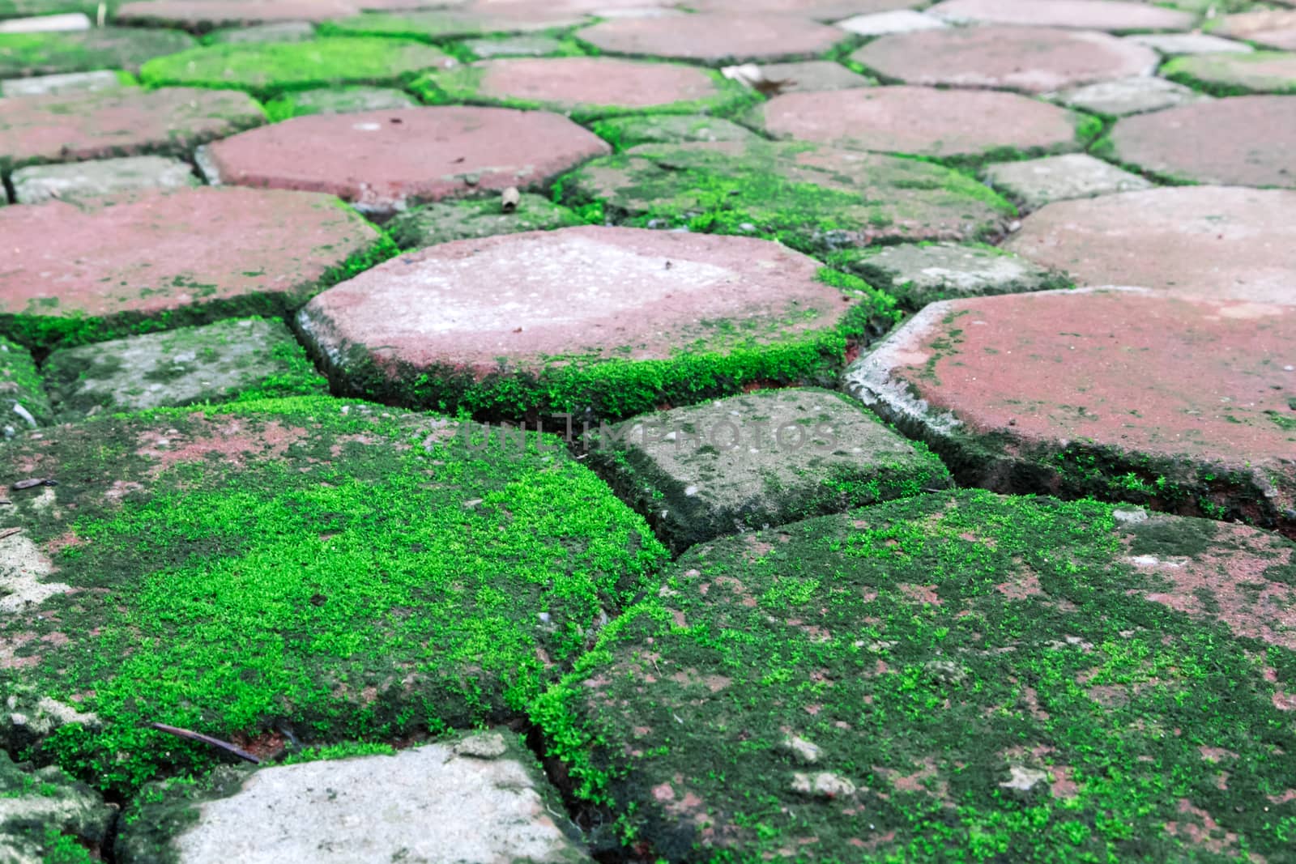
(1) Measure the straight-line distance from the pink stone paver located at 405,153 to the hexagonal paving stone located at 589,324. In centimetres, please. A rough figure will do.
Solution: 24 centimetres.
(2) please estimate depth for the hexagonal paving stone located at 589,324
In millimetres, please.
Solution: 659 millimetres.
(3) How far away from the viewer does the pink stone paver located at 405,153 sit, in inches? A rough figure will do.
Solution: 34 inches.
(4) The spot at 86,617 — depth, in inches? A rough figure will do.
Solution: 21 inches.
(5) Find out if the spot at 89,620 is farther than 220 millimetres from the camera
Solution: Yep.
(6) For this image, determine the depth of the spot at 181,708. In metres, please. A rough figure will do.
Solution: 0.50 metres.
